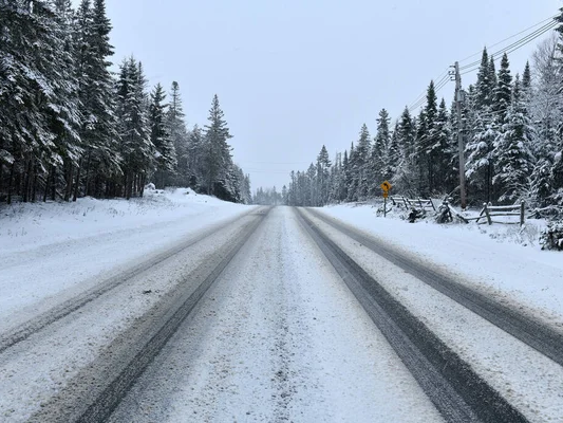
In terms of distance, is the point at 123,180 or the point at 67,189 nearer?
the point at 67,189

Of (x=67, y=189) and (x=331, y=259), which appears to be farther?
(x=67, y=189)

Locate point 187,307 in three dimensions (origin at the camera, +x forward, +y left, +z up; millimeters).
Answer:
(4205, 1160, -1182)

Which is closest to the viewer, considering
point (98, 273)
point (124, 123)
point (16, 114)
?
point (98, 273)

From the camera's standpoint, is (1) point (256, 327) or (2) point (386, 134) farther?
(2) point (386, 134)

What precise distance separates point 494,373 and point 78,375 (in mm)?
3320

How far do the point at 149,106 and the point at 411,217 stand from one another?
3068 cm

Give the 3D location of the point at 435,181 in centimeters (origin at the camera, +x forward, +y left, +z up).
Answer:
(4319, -1981, 386)

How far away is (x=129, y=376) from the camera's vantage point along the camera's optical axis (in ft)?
8.63

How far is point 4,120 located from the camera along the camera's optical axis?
1034cm

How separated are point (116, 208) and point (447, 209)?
16987 mm

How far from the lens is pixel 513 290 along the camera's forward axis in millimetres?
5121

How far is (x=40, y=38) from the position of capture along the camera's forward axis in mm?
11249

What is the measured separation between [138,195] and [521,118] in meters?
33.4

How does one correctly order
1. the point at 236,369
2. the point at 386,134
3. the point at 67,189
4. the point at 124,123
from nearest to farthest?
the point at 236,369 < the point at 67,189 < the point at 124,123 < the point at 386,134

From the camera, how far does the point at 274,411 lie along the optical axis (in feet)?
7.42

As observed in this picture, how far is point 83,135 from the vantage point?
19.7 metres

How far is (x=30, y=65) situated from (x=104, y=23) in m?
12.6

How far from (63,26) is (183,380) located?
812 inches

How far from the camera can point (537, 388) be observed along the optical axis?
8.40ft

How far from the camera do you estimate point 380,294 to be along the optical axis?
4835 mm

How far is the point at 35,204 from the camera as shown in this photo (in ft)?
47.0

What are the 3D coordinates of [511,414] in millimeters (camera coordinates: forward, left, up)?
(2255, -1549, -1360)
